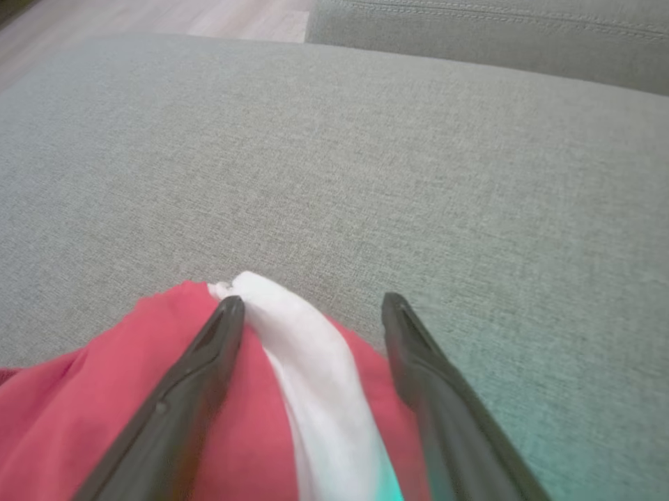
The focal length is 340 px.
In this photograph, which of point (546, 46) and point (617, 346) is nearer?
point (617, 346)

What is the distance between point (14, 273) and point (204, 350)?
172 millimetres

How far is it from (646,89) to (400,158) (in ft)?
0.944

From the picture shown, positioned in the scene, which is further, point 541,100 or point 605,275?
point 541,100

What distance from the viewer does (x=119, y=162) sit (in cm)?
21.0

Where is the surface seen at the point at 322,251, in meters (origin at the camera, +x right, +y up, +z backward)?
(-0.006, -0.001, -0.154)

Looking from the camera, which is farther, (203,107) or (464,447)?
(203,107)

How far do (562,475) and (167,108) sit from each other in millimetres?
286

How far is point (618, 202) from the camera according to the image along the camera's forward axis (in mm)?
155

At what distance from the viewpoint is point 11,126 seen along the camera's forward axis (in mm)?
267

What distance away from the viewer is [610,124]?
7.47 inches

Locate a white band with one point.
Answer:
(313, 376)

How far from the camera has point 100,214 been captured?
18.6 cm

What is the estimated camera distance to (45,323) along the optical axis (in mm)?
152

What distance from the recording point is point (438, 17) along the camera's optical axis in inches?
14.05

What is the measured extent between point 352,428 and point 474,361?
57 mm

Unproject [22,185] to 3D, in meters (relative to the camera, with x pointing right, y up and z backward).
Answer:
(-0.210, 0.045, -0.215)

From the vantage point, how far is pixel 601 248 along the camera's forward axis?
0.142 m
